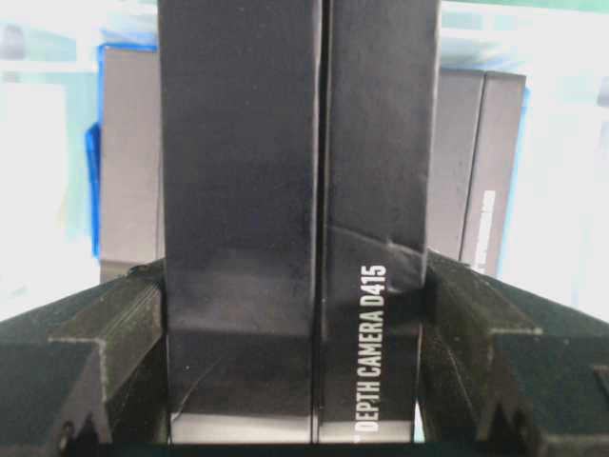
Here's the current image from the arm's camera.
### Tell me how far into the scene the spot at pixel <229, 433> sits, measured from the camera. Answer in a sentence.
Looking through the camera, the spot at pixel <229, 433> is about 12.9 cm away.

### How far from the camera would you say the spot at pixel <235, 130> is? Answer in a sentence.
From the lens, the spot at pixel <235, 130> is about 11.3 cm away.

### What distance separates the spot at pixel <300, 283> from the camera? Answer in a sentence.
Looking through the camera, the spot at pixel <300, 283> is about 12.0 cm away.

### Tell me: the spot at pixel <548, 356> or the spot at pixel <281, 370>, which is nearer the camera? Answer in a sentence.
Between the spot at pixel <548, 356> and the spot at pixel <281, 370>, the one more in the foreground is the spot at pixel <548, 356>.

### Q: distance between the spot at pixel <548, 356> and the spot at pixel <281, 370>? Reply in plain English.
Straight-line distance, the spot at pixel <548, 356> to the spot at pixel <281, 370>: 5.6 cm.

